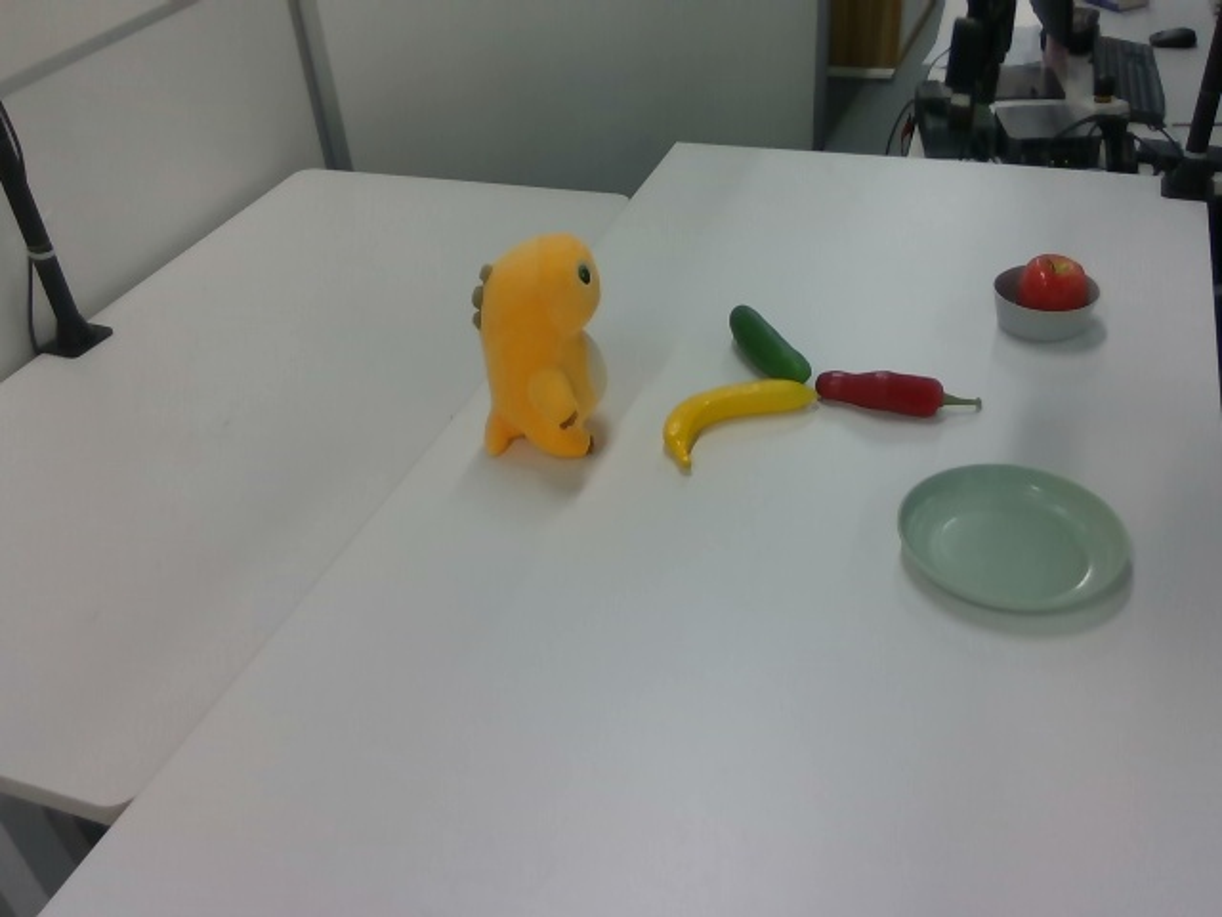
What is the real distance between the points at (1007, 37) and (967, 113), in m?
0.095
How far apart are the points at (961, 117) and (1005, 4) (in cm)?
11.6
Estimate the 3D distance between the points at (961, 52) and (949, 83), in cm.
2.8
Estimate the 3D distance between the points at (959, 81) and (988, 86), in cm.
12.3
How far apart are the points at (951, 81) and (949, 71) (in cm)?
0.9
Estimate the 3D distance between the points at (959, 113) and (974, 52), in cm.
6.2
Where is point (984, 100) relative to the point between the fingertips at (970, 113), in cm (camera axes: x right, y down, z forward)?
2.3, -2.2, 3.0
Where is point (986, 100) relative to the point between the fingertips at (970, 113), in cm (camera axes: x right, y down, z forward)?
2.4, -2.2, 2.9
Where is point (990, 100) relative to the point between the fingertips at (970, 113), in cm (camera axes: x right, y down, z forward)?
2.7, -2.1, 2.7
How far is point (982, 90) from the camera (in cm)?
115.5
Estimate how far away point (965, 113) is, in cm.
107.6
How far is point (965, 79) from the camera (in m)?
1.046
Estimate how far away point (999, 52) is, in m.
1.122
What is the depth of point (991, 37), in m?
1.059
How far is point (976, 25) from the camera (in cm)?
102.2
